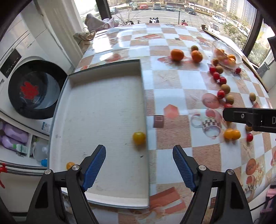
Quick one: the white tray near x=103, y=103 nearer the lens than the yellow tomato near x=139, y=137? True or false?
False.
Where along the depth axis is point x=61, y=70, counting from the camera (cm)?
Roughly 40.2cm.
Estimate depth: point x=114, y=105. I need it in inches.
Roughly 8.5in.
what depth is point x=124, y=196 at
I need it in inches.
Roughly 5.8in.
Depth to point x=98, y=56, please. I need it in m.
Roughly 0.306m.
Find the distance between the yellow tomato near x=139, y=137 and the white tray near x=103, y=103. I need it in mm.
Roughly 113mm.
